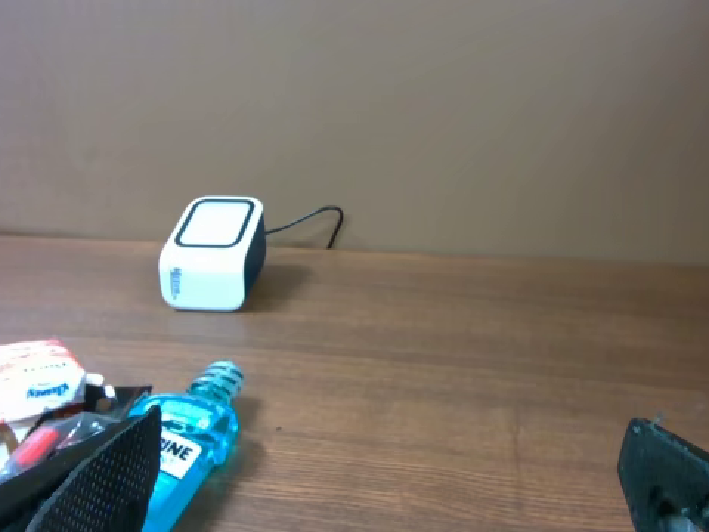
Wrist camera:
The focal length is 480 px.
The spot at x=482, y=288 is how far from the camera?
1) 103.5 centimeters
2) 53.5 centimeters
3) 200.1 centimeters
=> 2
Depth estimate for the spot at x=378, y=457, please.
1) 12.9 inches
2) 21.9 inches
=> 1
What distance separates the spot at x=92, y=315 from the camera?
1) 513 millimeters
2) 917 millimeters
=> 1
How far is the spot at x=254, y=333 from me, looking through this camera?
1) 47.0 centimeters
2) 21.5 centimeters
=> 1
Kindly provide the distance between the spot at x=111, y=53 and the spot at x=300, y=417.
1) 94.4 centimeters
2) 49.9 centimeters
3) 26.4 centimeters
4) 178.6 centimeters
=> 2
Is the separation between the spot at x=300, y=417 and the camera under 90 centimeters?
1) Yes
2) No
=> 1
